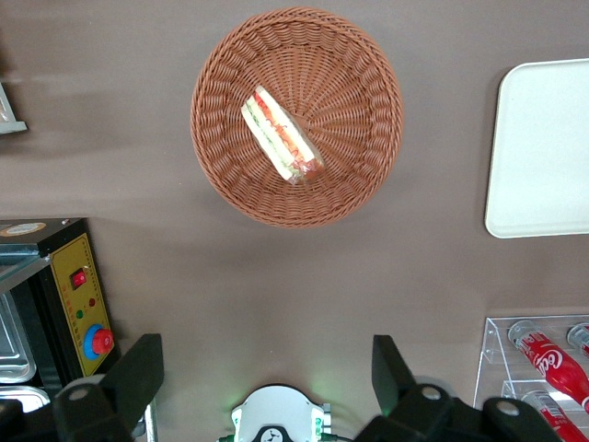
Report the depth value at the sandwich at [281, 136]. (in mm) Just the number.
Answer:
454
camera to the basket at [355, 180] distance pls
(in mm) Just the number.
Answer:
538
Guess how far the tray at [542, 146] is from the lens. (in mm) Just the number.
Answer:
543
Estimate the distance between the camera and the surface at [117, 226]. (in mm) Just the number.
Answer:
605
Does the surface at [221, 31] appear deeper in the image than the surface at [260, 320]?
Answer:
No.
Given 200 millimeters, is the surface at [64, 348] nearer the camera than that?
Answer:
No.
